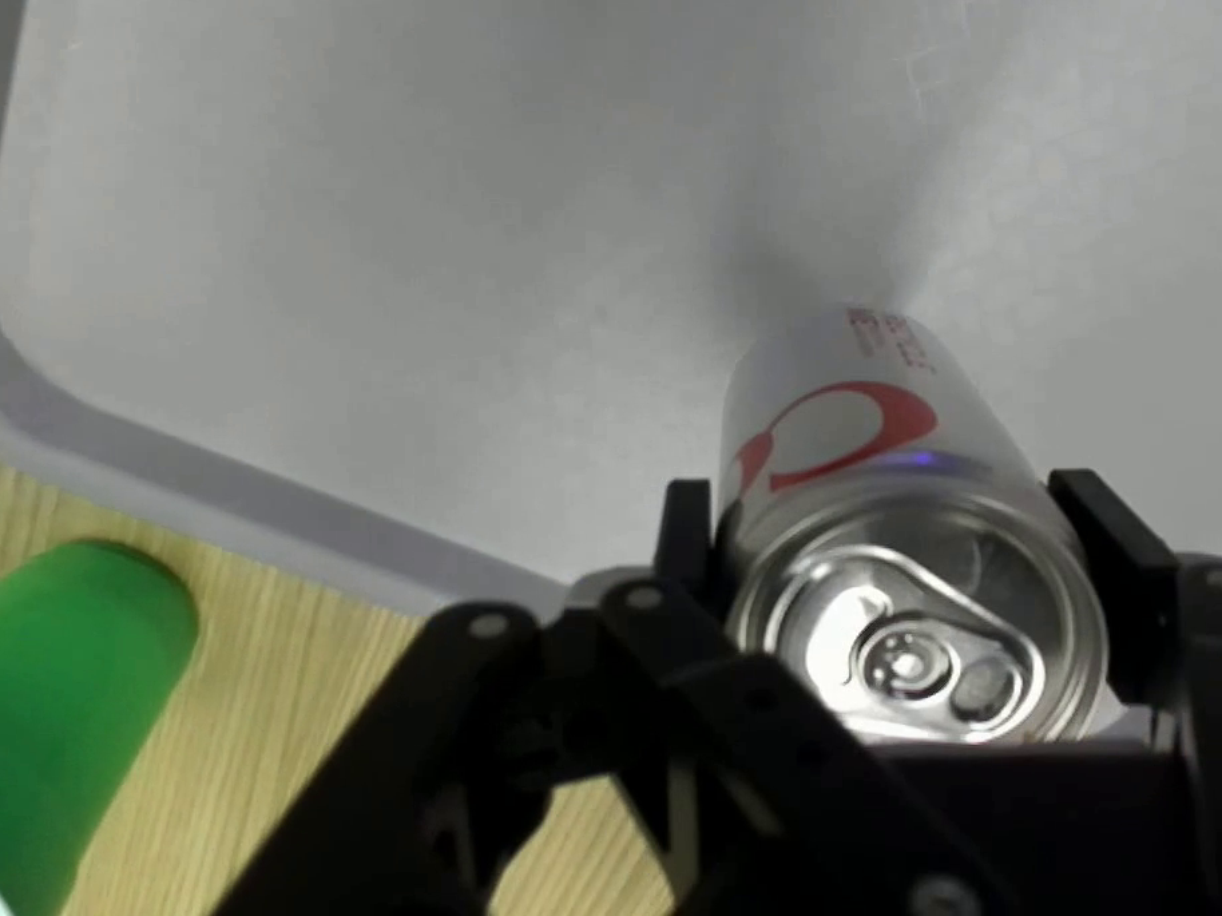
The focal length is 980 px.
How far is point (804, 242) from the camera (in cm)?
26.8
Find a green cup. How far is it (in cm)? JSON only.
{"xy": [0, 713], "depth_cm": 23.0}
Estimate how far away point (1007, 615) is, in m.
0.135
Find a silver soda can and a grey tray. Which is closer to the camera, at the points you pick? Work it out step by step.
Silver soda can: at (915, 599), depth: about 13.5 cm
Grey tray: at (356, 225), depth: about 26.4 cm
Depths: 13.5 < 26.4
Closer to the camera: silver soda can
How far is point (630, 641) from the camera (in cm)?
11.1
